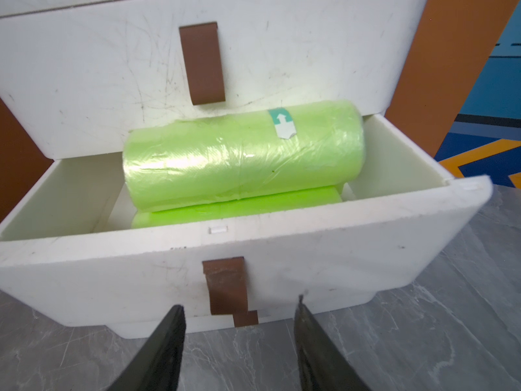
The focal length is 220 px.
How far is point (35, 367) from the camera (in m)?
0.203
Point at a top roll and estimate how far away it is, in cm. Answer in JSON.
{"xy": [206, 160], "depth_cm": 11.8}
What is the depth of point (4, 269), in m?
0.103
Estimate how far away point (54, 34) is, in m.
0.116
